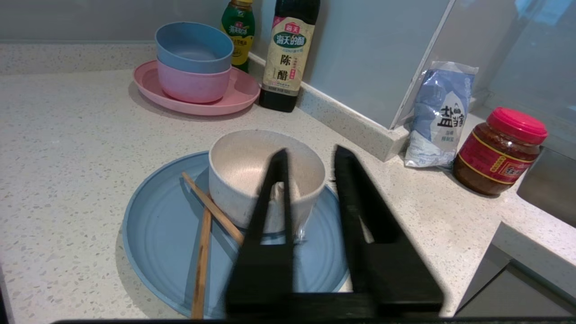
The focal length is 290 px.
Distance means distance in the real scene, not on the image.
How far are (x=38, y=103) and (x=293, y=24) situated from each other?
1.192 feet

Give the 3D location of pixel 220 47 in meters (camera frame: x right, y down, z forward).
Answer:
(-0.108, -0.193, 0.477)

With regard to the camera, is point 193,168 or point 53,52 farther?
point 53,52

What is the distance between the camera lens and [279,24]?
449 mm

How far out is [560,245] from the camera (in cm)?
36.8

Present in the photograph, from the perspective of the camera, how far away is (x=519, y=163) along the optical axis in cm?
38.8

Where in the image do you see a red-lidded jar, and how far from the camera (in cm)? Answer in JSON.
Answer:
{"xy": [499, 150], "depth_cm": 39.1}

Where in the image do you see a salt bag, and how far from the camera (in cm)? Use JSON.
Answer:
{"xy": [438, 117], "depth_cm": 42.6}

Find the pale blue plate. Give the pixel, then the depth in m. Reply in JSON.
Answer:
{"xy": [162, 243], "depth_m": 0.243}

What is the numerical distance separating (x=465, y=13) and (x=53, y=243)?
1.747 feet

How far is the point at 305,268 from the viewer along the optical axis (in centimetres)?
25.3

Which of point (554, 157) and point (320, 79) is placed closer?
point (320, 79)

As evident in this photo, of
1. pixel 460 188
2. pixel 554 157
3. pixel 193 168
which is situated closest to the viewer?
pixel 193 168

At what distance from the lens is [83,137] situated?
0.342 m

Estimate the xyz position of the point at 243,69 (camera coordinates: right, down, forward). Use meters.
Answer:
(-0.090, -0.200, 0.612)

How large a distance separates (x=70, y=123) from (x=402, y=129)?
18.08 inches

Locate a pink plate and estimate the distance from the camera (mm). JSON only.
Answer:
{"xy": [234, 96], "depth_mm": 509}

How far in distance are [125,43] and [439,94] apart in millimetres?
541

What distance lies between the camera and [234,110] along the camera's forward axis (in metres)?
0.454

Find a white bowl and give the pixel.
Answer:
(238, 180)

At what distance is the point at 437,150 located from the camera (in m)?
0.437

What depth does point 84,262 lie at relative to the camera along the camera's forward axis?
0.221 metres
